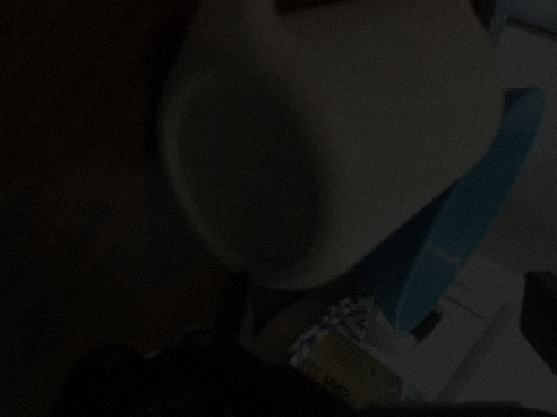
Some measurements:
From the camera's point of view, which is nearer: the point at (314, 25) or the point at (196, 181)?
The point at (314, 25).
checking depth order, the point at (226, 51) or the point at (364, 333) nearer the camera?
The point at (226, 51).
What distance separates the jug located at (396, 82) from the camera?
About 140 mm.
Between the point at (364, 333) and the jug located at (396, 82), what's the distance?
About 264 mm.
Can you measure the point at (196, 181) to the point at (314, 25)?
About 62 mm.
